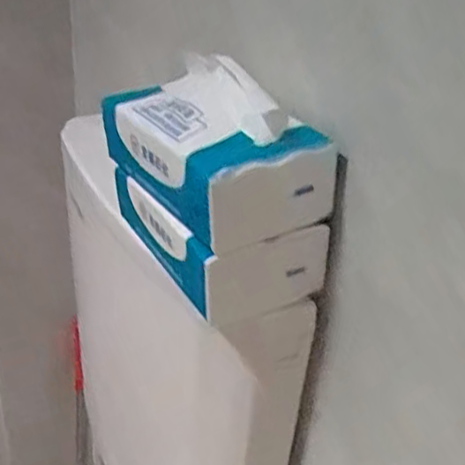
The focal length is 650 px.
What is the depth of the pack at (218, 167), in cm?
43.2
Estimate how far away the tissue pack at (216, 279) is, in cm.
46.9
